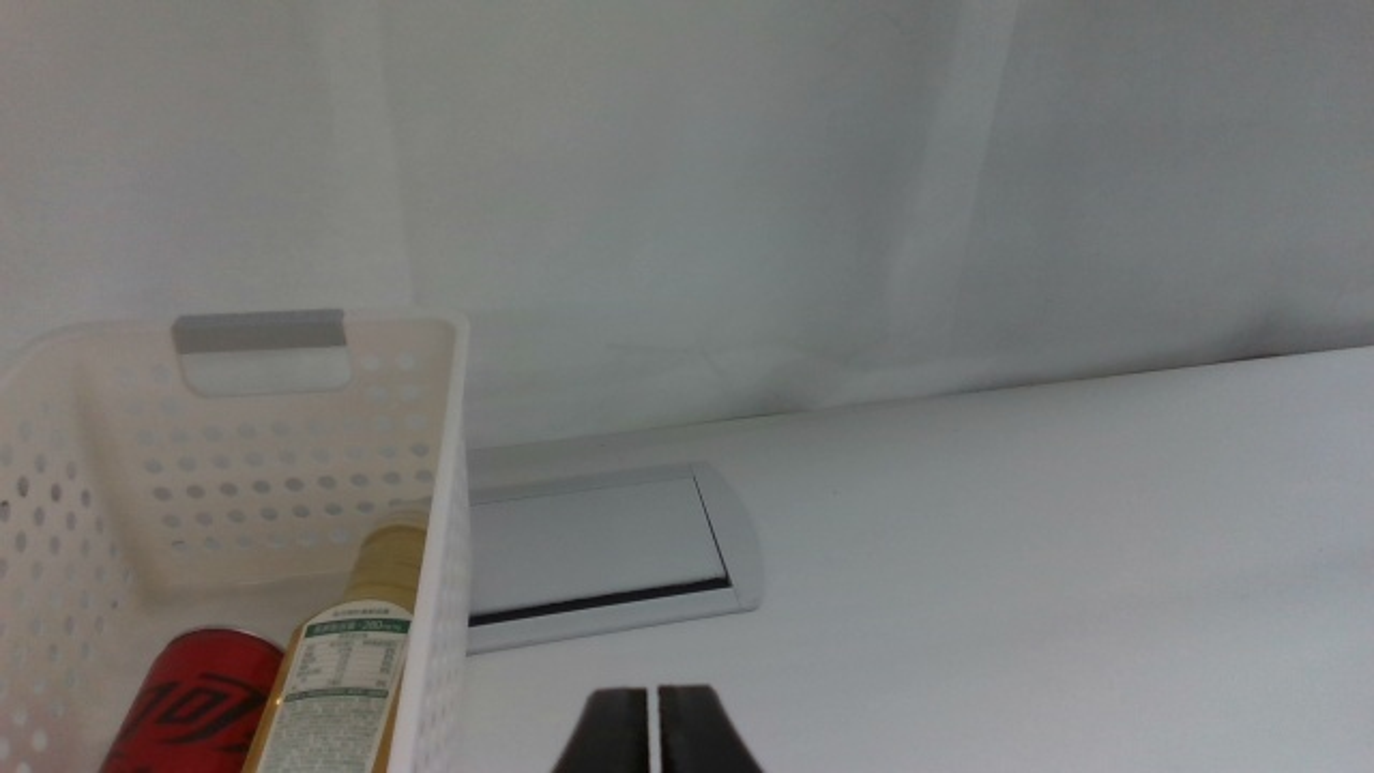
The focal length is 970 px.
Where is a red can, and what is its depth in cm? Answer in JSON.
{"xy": [194, 716], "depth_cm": 32.6}
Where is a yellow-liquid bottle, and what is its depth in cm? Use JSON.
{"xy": [331, 705], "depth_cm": 32.4}
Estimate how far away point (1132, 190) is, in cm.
54.8
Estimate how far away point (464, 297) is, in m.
0.49
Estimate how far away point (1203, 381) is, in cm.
57.1
